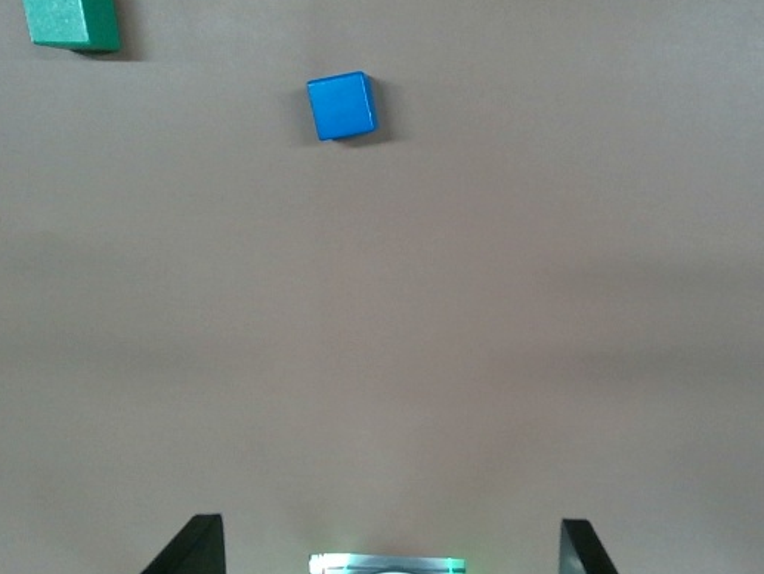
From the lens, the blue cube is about 49.0 cm away.
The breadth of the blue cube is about 5.5 cm.
